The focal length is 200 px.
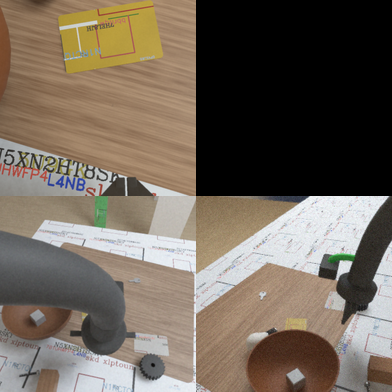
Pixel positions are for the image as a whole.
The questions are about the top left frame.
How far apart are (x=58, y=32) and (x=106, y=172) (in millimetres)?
128

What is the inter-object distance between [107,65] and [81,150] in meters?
0.075

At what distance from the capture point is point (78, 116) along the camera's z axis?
0.561 feet

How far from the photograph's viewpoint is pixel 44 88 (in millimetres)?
178

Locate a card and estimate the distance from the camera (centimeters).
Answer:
[110,37], 17.4 centimeters

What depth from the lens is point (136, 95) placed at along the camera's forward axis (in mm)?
166

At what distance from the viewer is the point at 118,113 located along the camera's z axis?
167 millimetres

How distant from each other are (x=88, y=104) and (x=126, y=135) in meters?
0.041

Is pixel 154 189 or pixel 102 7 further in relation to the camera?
pixel 102 7

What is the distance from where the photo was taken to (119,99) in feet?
0.550

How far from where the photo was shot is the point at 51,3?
0.185 m

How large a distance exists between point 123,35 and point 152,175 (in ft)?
0.399

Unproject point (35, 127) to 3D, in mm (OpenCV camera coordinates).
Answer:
(-52, 25, 175)

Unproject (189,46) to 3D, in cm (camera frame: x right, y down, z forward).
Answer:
(7.9, -4.5, 16.4)

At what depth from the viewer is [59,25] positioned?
181 mm

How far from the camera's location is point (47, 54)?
18.1cm
